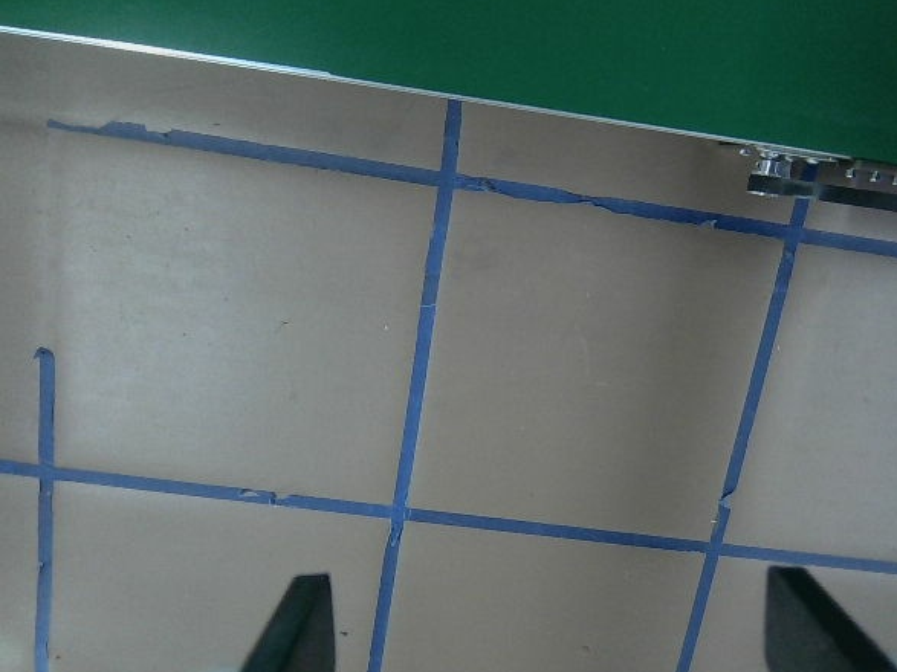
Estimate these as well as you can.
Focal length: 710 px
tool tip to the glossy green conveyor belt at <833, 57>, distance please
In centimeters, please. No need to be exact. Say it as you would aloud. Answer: Thirty-five centimetres.
